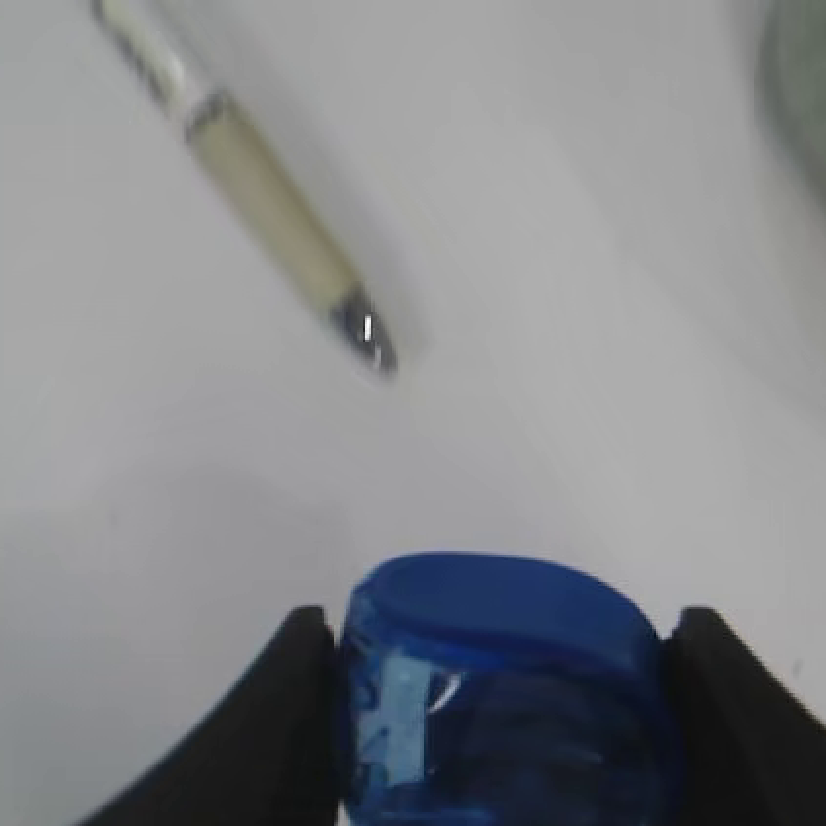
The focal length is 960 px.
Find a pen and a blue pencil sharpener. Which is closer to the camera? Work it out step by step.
Pen: at (223, 137), depth ≈ 17.8 cm
Blue pencil sharpener: at (510, 752), depth ≈ 10.4 cm
Comparison: 10.4 < 17.8
Closer to the camera: blue pencil sharpener
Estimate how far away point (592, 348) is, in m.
0.205
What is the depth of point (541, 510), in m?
0.203
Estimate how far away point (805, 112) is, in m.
0.191
